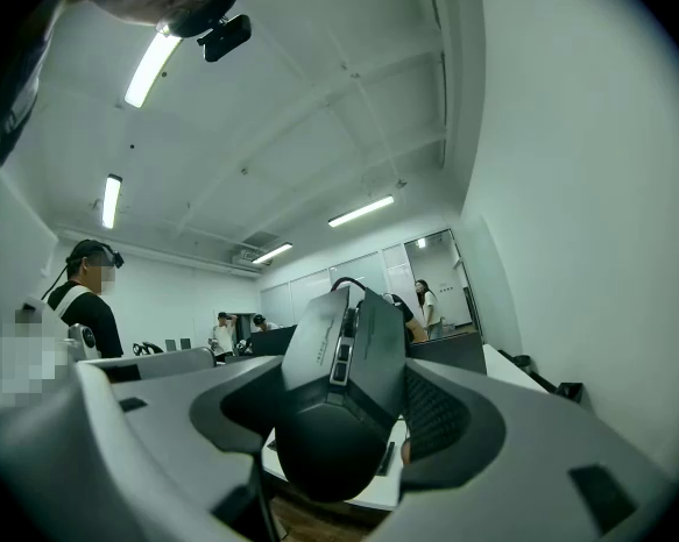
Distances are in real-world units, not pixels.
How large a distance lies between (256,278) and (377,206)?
151.91 inches

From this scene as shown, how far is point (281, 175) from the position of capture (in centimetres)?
263.5

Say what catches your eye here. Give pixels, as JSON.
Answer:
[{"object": "mouse", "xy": [346, 382]}]

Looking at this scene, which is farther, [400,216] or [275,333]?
[400,216]

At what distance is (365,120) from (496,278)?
2.73 m

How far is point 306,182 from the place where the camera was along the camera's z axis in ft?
9.55

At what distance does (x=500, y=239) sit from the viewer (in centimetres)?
154.1

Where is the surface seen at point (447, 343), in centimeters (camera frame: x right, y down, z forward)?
(47.6, 32.2, 66.3)

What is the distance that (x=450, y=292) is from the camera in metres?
2.92

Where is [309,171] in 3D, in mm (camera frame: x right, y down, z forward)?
(-512, -1648, 2691)

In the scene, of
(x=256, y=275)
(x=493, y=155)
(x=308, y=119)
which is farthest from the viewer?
(x=256, y=275)

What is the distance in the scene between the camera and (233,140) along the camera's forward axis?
1.76 m

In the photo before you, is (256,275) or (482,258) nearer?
(482,258)

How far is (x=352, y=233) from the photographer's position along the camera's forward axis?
3.52 meters

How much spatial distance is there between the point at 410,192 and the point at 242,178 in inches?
117.08

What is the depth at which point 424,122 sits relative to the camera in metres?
1.94

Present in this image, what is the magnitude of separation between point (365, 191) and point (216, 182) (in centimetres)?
263.8

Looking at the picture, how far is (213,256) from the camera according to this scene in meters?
3.93
